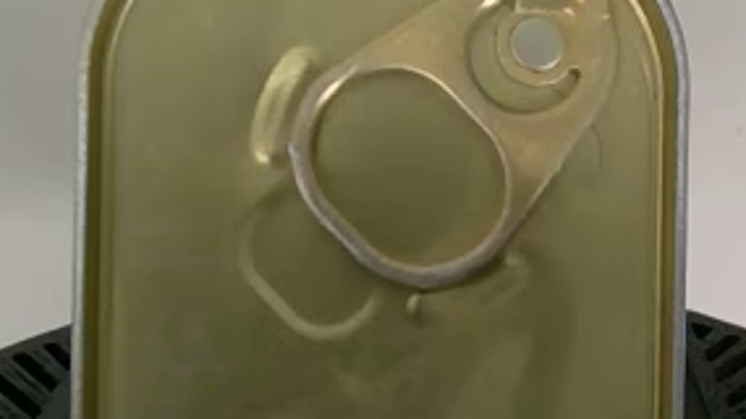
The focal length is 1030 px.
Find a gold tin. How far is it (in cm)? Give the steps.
Position in the image: (386, 124)
Edge pixels: (77, 390), (679, 390)
Size in the image = 679 - 77 = 602 px
Real size ≈ 5.5 cm
Distance = focal length × real size / size in the image = 1030 × 5.5 / 602 = 9.4 cm
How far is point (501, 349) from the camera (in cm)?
9.5
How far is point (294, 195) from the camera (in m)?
0.093
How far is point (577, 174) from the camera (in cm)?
9.5
